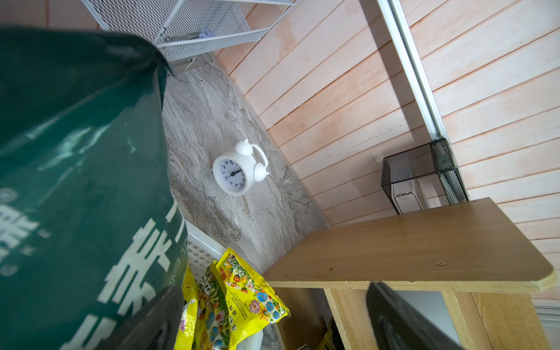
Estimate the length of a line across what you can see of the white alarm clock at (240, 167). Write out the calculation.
Actual size ≈ 7.7 cm
Endpoints: (228, 150), (252, 185)
Size in pixels = √((252 - 228)² + (185 - 150)²) = 42 px
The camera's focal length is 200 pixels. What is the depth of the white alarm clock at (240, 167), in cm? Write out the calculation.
Depth = focal length · actual size / size in pixels = 200 · 7.7 / 42 = 36.7 cm
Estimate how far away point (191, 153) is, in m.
0.391
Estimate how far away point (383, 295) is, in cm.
8.2
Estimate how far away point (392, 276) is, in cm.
25.2
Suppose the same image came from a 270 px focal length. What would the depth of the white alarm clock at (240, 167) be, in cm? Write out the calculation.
Depth = focal length · actual size / size in pixels = 270 · 7.7 / 42 = 49.5 cm
